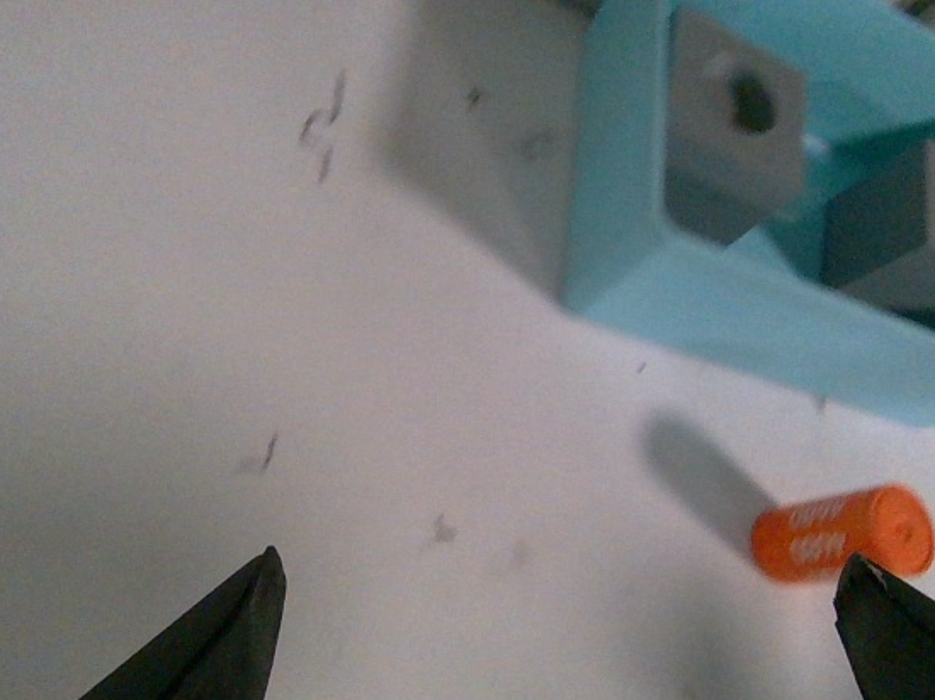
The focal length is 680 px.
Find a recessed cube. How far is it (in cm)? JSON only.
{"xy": [733, 94], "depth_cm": 38.5}
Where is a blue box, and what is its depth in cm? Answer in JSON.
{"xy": [862, 97], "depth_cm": 48.8}
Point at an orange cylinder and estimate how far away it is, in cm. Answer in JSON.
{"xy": [801, 542], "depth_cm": 36.3}
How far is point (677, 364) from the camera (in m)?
0.414
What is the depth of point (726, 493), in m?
0.402
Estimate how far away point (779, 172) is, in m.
0.363
